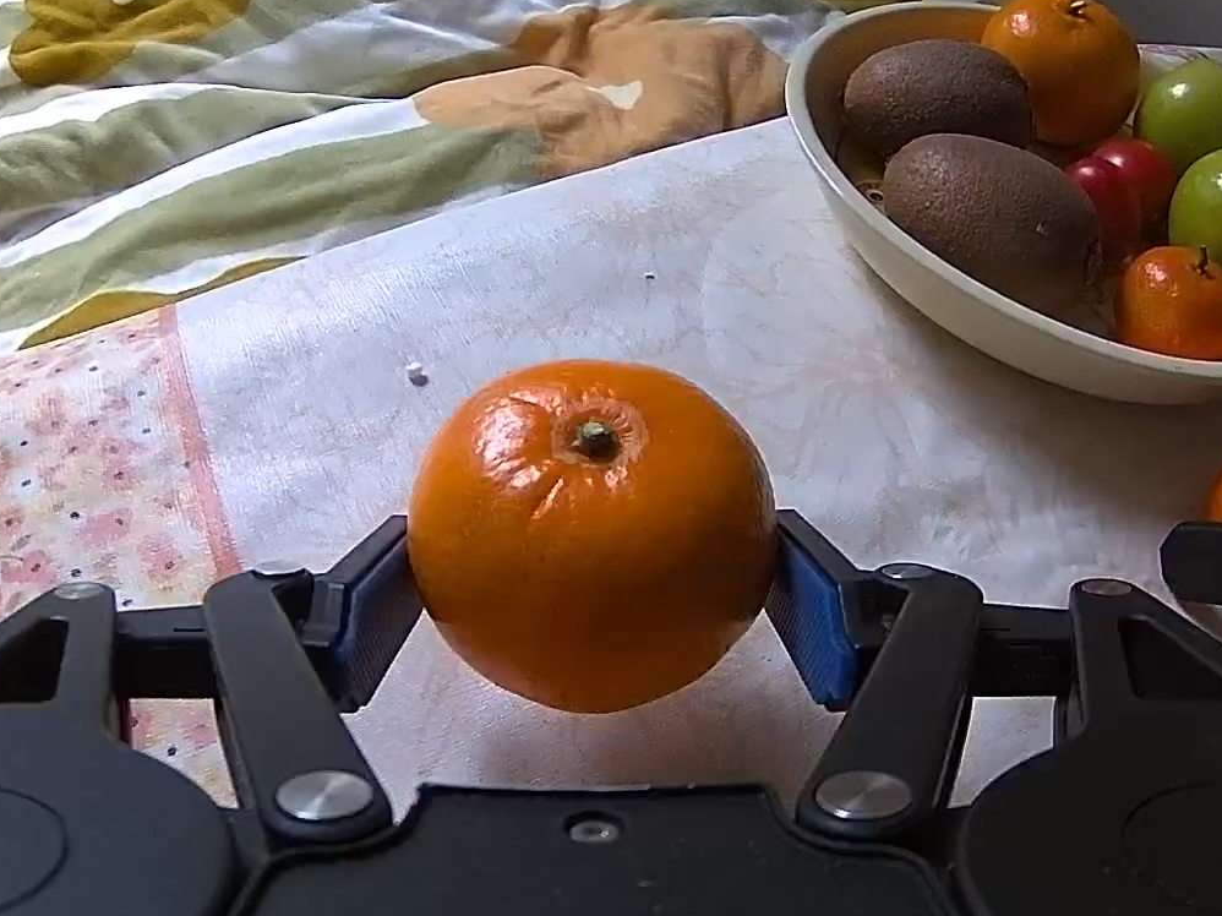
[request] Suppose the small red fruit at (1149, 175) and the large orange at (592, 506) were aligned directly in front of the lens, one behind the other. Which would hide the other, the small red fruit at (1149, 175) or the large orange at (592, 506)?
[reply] The large orange.
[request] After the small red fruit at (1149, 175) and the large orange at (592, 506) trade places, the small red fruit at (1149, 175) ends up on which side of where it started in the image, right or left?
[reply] Left.
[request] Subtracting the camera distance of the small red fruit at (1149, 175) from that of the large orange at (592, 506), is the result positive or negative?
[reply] Negative.
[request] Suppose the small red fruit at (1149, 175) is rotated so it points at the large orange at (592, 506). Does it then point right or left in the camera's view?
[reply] Left.
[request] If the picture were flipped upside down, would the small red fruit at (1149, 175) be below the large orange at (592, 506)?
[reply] Yes.
